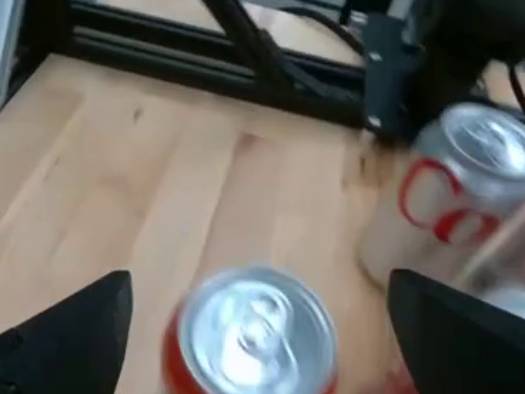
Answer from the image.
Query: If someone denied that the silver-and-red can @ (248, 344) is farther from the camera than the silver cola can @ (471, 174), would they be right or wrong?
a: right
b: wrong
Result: a
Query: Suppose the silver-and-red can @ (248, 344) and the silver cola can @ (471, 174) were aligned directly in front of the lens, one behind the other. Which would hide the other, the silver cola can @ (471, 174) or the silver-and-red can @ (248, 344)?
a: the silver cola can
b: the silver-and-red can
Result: b
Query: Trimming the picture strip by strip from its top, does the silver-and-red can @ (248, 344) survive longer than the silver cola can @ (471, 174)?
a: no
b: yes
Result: b
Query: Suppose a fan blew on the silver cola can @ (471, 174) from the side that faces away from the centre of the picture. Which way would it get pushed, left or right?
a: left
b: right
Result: a
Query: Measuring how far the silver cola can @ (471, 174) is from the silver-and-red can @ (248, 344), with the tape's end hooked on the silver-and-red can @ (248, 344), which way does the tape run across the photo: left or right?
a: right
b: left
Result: a
